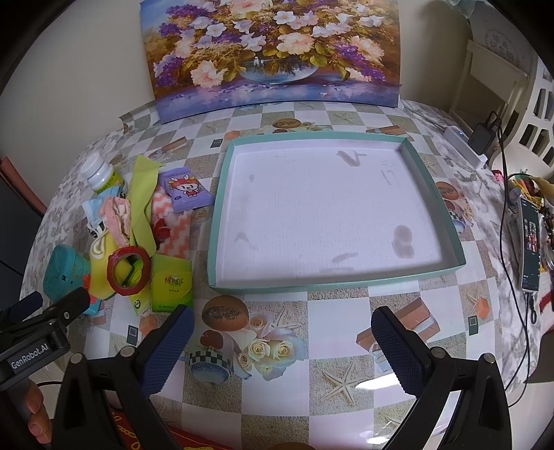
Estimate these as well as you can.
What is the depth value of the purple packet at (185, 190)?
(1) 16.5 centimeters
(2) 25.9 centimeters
(2) 25.9 centimeters
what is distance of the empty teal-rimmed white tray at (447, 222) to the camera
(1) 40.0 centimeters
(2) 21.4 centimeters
(2) 21.4 centimeters
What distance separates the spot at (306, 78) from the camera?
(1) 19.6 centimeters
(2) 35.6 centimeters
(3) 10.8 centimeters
(2) 35.6 centimeters
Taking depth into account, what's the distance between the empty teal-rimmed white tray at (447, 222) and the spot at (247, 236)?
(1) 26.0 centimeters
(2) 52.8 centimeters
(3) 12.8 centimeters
(1) 26.0 centimeters
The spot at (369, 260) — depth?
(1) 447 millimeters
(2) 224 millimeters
(2) 224 millimeters
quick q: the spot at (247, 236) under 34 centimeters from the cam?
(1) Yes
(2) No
(1) Yes
